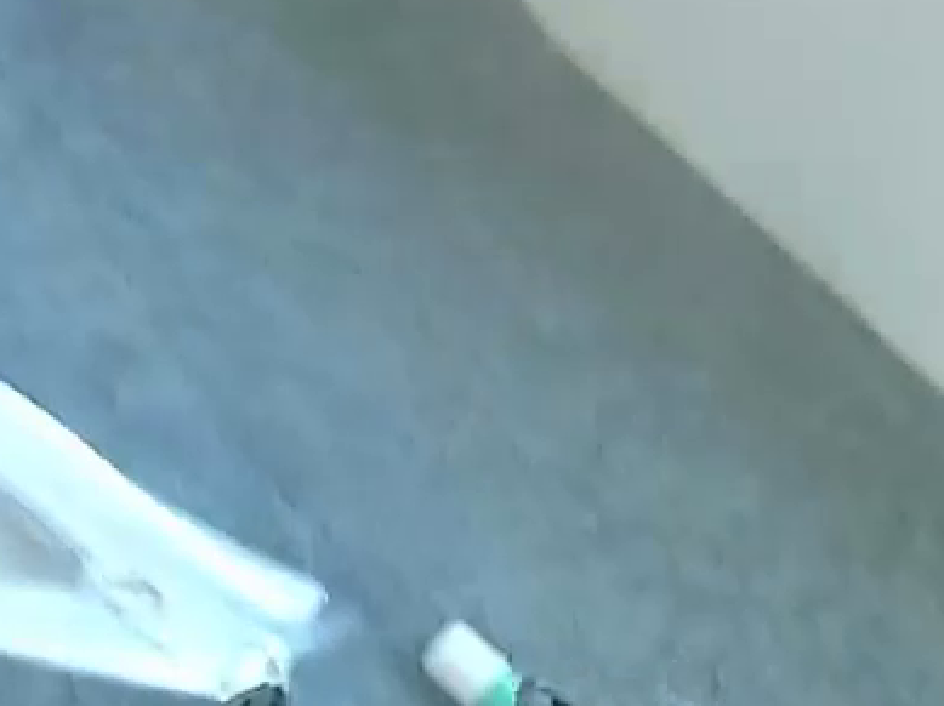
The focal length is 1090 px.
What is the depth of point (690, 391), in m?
0.455
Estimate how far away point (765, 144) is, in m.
0.513
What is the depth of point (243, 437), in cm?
40.3
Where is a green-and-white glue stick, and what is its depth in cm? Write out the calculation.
Pixel: (472, 670)
Edge pixels: (457, 702), (498, 651)
Apparent size = sqrt((498 - 457)^2 + (702 - 651)^2) = 65 px
Real size ≈ 2.0 cm
Depth = focal length * real size / apparent size = 1090 * 2.0 / 65 = 33.5 cm
